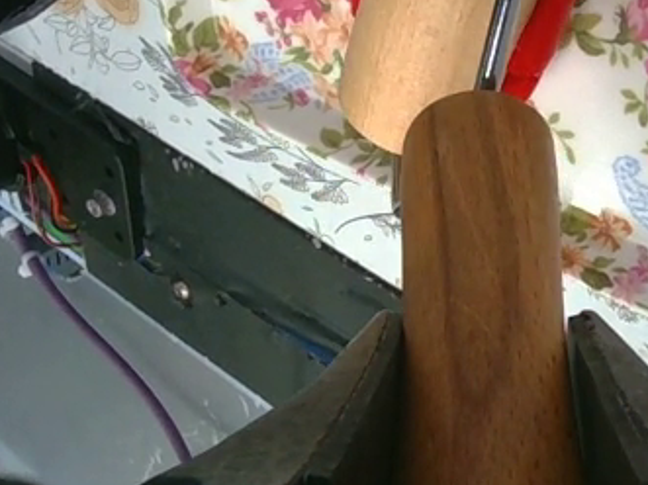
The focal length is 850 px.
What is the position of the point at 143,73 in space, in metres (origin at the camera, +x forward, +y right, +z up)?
(0.365, -0.071, 0.069)

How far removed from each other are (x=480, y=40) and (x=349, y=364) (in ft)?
0.32

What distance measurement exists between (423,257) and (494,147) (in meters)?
0.02

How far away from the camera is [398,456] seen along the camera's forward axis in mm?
117

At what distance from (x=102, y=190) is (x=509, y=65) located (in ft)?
0.89

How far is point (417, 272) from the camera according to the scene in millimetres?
132

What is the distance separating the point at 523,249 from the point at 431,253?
0.01m

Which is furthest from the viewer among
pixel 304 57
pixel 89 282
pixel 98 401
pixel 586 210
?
pixel 98 401

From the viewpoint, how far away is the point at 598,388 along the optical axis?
102 millimetres

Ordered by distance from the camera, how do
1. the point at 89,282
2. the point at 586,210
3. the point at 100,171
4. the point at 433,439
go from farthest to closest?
the point at 89,282 → the point at 100,171 → the point at 586,210 → the point at 433,439

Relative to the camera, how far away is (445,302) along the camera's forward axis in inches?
4.89

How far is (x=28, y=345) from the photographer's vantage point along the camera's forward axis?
0.63m

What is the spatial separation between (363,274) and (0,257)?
1.068 ft

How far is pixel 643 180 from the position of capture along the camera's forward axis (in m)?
0.22

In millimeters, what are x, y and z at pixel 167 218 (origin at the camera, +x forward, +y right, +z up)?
(412, -69, 11)

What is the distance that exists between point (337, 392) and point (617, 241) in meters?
0.16

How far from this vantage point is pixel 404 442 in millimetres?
117

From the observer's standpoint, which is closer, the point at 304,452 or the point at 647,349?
the point at 304,452

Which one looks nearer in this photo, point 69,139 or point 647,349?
point 647,349

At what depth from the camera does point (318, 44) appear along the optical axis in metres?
0.28

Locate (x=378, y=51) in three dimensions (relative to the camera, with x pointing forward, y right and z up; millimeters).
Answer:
(200, 13, 45)

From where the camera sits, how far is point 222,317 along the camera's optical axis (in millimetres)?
420

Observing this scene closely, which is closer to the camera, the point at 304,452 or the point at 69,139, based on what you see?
the point at 304,452
